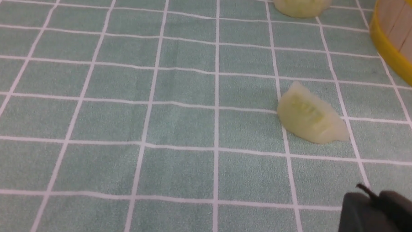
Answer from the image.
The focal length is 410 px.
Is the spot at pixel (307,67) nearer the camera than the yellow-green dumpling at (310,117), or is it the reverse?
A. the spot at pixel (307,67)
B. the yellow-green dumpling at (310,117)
B. the yellow-green dumpling at (310,117)

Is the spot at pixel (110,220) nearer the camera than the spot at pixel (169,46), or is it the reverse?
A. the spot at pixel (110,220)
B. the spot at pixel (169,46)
A. the spot at pixel (110,220)

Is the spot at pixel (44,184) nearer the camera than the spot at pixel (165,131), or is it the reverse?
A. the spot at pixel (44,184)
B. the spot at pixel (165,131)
A. the spot at pixel (44,184)

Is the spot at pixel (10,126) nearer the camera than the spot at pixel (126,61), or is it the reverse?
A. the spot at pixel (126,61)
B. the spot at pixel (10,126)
B. the spot at pixel (10,126)

